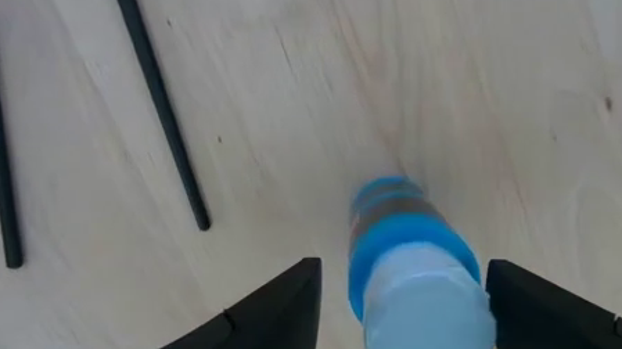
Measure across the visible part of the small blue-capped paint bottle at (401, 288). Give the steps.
Actual size ≈ 3.2 cm
Edges: (350, 304), (478, 265)
Size in pixels = √((478 − 350)² + (304 − 265)²) = 134 px
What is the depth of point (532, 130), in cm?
17.9
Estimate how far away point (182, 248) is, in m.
0.188
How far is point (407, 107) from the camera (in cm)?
17.7
